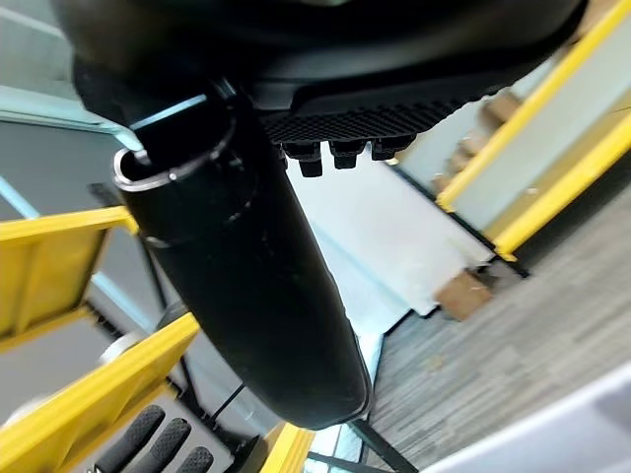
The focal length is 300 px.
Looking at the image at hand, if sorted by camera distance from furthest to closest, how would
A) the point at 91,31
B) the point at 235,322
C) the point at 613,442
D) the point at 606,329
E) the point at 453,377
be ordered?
1. the point at 453,377
2. the point at 606,329
3. the point at 613,442
4. the point at 235,322
5. the point at 91,31

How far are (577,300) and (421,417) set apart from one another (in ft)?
2.630

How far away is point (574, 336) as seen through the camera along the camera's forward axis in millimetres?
971

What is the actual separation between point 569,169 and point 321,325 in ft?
5.822

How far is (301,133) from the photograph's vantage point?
0.243 feet

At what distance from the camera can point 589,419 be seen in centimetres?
28.9

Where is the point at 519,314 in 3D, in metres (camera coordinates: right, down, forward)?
(0.886, 0.309, 1.290)

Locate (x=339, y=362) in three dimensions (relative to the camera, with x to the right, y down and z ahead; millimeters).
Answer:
(7, 30, 76)

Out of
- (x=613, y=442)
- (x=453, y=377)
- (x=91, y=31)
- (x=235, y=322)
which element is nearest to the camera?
(x=91, y=31)

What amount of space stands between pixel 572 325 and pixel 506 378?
289 mm

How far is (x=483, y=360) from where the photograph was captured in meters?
1.273

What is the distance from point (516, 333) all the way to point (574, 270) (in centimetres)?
33.5

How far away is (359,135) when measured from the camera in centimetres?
7.7

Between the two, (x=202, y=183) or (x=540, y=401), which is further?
(x=540, y=401)

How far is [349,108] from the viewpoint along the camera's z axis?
0.060 m

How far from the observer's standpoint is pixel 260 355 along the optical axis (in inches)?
2.74

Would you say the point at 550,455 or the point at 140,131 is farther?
the point at 550,455

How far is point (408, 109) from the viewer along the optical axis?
0.200 feet

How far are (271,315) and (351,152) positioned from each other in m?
0.078

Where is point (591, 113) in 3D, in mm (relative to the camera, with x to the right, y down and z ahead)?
(1355, -631, 1454)

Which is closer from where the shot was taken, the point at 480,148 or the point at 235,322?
the point at 235,322

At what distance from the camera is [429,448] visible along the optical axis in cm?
118.5

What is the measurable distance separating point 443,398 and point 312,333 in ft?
5.068
